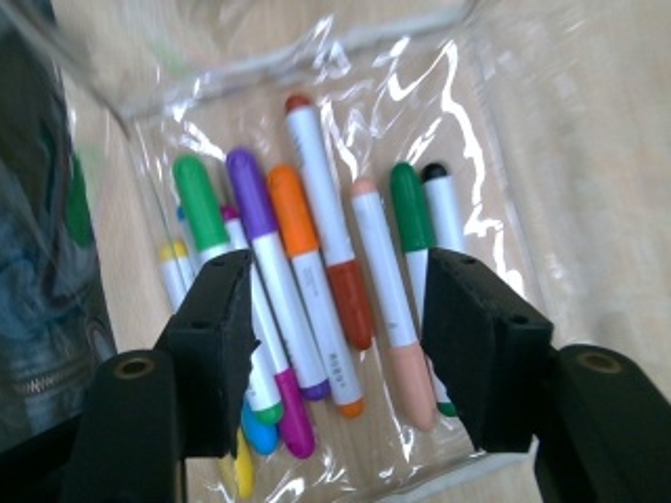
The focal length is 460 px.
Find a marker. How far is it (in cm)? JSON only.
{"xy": [302, 124], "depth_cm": 23.4}
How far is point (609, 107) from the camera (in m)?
0.256
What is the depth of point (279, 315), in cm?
22.9
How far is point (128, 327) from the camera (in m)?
0.240
